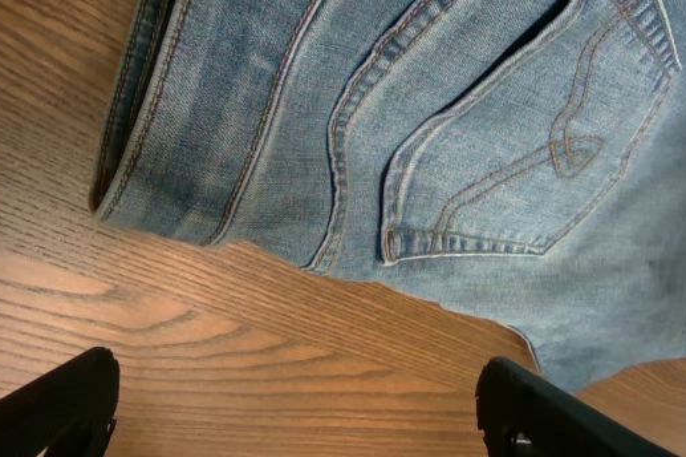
The TCP, moving up or down in the tool frame to center on the fabric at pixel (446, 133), needs to go 0.7 in up.
To reach the fabric, the hand has to go right.
The forward offset of the fabric from the gripper's fingertips along the gripper's pointing direction is 5.2 in.
